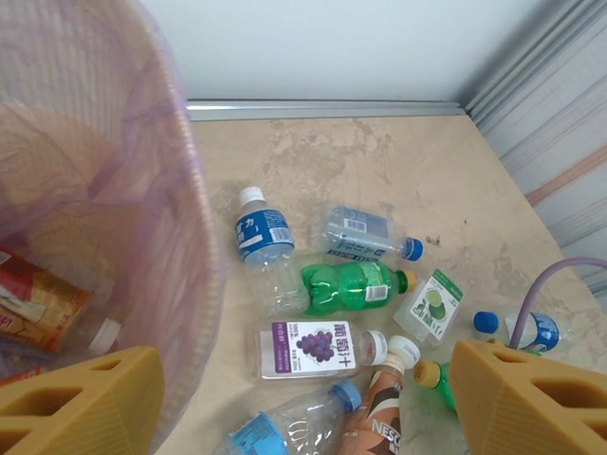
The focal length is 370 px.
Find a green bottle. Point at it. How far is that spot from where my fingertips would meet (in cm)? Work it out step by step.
Where the fingertips would meet: pixel (302, 359), depth ≈ 9.4 cm
Green bottle: pixel (353, 286), depth ≈ 43.3 cm
Ahead = object depth − fingertip depth = 43.3 − 9.4 = 33.9 cm
Right of the fingertips ≈ 6.2 cm
Down from the fingertips ≈ 3.8 cm
Distance = √(ahead² + right² + down²) = √(33.9² + 6.2² + 3.8²) = 34.7 cm
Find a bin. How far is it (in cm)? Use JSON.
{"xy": [104, 199], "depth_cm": 27.6}
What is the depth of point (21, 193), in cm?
27.4
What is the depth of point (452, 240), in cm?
62.3
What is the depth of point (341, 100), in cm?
76.3
